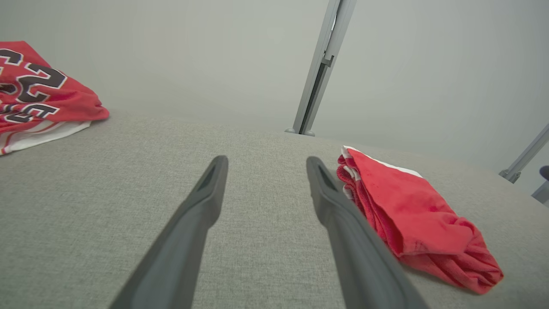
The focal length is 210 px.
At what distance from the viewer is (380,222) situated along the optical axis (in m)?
0.201

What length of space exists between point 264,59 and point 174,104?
0.327m

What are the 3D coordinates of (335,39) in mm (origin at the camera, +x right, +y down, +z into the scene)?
(182, -324, 617)

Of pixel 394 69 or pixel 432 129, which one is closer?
pixel 394 69

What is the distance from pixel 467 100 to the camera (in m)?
0.740

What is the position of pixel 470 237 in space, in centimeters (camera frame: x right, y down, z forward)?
(19.4, 8.8, 19.9)

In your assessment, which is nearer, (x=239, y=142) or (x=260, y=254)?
(x=260, y=254)

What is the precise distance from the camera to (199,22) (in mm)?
563

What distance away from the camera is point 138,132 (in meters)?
0.331

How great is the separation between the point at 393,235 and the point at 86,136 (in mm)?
412

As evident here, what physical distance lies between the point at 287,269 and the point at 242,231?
5.6 centimetres

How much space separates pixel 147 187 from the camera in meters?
0.233

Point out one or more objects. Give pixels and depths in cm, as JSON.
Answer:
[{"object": "garment", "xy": [407, 219], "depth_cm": 20.2}]

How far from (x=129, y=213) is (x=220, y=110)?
1.753ft

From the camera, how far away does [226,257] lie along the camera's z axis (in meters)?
0.185

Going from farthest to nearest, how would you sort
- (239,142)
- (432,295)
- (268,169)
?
(239,142)
(268,169)
(432,295)

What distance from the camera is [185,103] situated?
0.678 m

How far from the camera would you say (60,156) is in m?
0.250
